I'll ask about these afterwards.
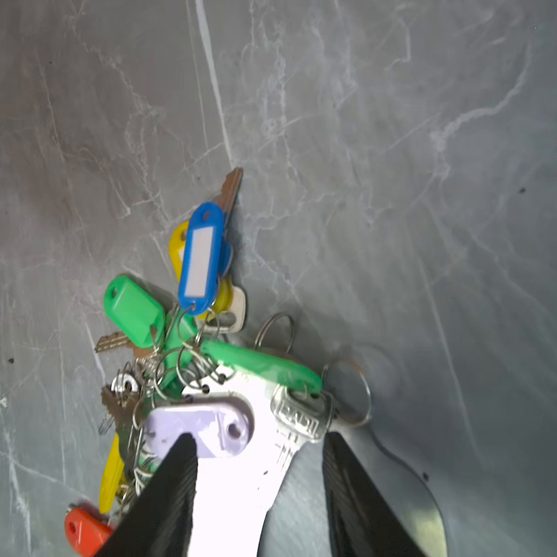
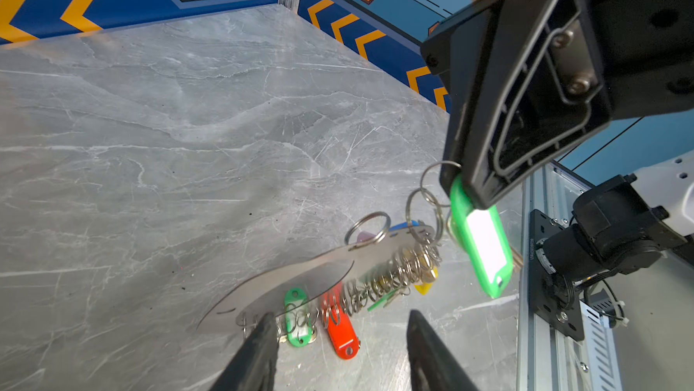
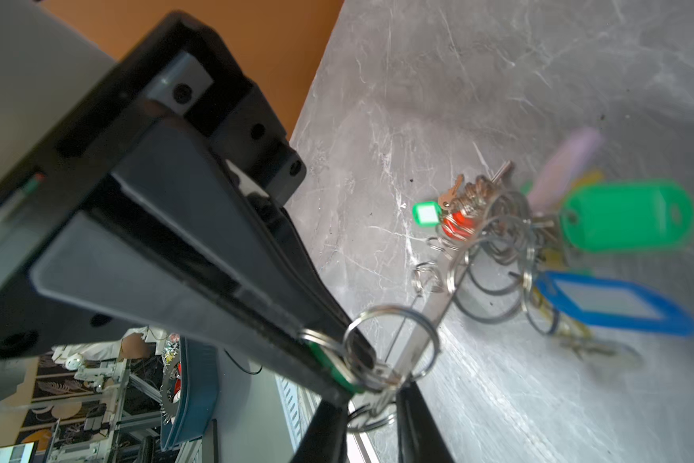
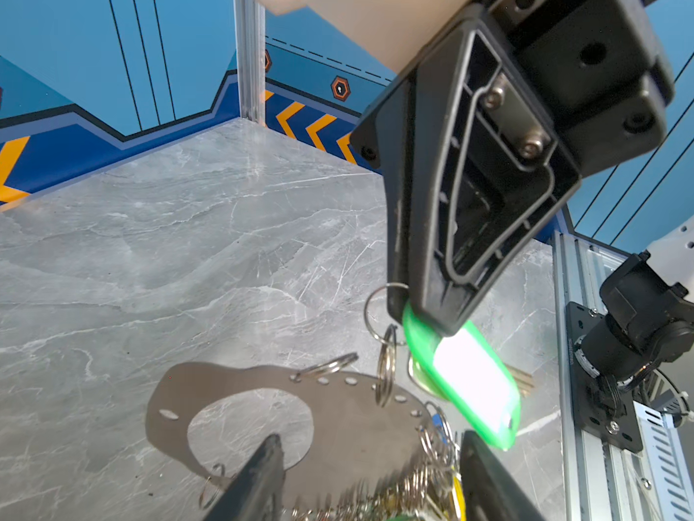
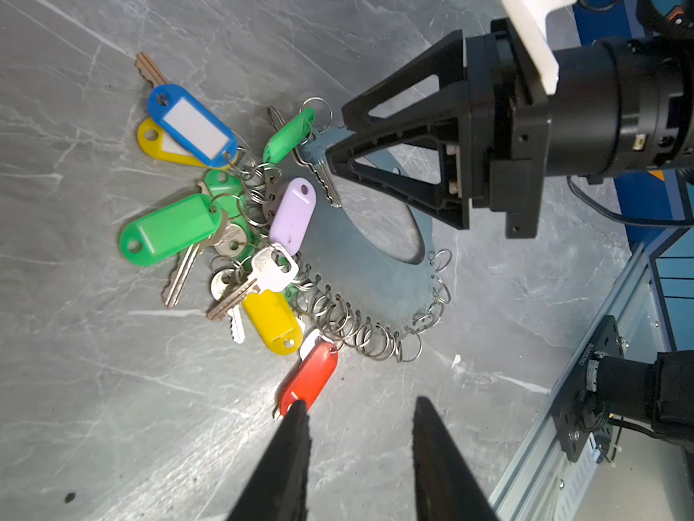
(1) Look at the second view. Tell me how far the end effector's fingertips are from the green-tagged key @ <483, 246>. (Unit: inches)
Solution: 2.4 in
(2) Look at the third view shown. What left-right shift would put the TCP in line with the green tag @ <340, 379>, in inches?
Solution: 0.3 in to the left
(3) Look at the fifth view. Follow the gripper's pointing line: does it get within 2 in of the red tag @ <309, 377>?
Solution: No
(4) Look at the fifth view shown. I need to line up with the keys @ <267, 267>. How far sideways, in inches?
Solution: 2.0 in to the left
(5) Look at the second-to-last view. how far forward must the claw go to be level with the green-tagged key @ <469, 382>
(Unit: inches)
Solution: 0.2 in
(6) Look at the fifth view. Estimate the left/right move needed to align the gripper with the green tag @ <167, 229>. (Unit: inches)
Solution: 3.7 in to the left
